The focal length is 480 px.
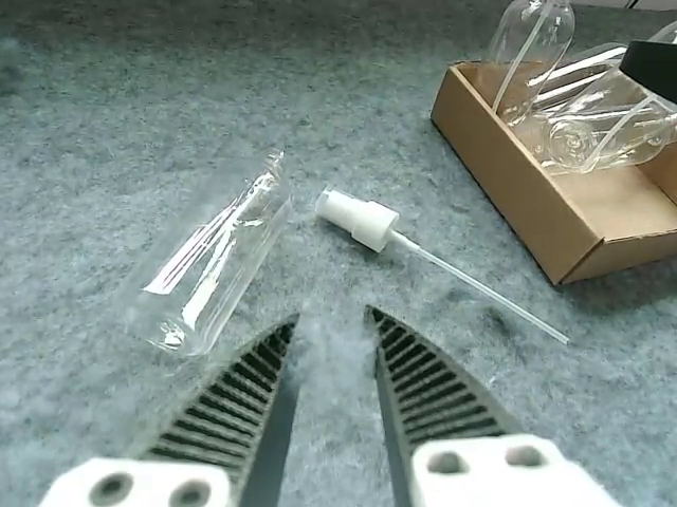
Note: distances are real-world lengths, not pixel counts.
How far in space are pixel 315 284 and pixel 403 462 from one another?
15.2cm

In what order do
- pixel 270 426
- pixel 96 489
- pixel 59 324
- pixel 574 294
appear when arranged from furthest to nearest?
pixel 574 294 → pixel 59 324 → pixel 270 426 → pixel 96 489

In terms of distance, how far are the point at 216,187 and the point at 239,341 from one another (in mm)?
93

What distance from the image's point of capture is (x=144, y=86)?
29.8 cm

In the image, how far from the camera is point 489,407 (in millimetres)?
93

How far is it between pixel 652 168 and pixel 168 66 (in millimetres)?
346

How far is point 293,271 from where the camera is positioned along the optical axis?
0.23 meters

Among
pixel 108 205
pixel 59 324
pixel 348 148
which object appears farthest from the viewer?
pixel 348 148

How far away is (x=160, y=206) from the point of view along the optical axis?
0.24 m

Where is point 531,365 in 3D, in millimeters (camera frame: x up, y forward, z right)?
(-54, 230, 92)

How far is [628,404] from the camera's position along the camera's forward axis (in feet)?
0.75

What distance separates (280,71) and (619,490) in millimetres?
311

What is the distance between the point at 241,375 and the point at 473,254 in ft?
0.61

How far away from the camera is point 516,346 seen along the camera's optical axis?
0.769ft

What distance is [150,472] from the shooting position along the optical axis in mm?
75

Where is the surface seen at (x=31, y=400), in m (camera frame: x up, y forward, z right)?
(-0.054, 0.174, -0.112)

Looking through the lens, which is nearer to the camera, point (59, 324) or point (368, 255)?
point (59, 324)

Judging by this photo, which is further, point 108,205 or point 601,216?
point 601,216

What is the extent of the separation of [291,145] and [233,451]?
230mm

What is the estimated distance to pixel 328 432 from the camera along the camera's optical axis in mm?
190

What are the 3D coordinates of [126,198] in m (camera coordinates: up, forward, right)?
(0.028, 0.241, -0.107)

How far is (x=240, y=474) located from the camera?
0.08 m

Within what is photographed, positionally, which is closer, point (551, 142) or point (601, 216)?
point (601, 216)
